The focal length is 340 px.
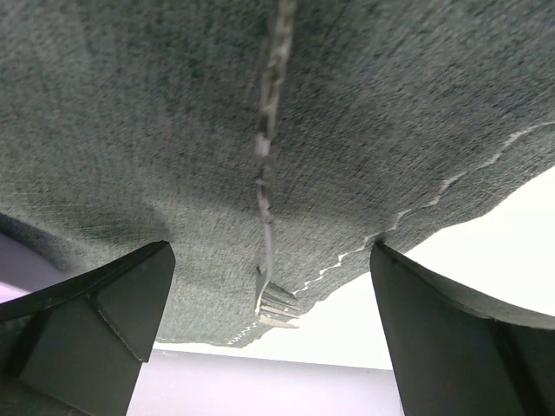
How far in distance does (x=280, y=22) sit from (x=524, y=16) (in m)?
0.044

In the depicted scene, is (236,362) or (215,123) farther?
(236,362)

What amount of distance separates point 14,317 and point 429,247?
14.6cm

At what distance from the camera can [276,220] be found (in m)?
0.130

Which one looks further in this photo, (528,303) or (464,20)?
(528,303)

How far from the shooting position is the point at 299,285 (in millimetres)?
199

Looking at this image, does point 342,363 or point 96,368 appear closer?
point 96,368

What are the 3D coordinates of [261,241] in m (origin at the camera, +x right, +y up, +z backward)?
(-0.009, -0.013, -0.148)

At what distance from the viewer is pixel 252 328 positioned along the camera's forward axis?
323mm

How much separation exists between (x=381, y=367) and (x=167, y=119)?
2.324 ft

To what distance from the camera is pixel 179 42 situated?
0.067 meters

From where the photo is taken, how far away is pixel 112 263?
111 millimetres

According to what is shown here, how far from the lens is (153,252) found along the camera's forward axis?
130 millimetres

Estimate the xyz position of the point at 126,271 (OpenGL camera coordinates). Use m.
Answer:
(-0.049, -0.019, -0.108)

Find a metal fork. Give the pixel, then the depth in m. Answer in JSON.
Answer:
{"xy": [264, 173], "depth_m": 0.105}

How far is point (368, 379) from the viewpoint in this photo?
2.243 ft

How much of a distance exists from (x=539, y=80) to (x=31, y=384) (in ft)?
0.409

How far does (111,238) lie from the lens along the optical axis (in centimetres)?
15.0
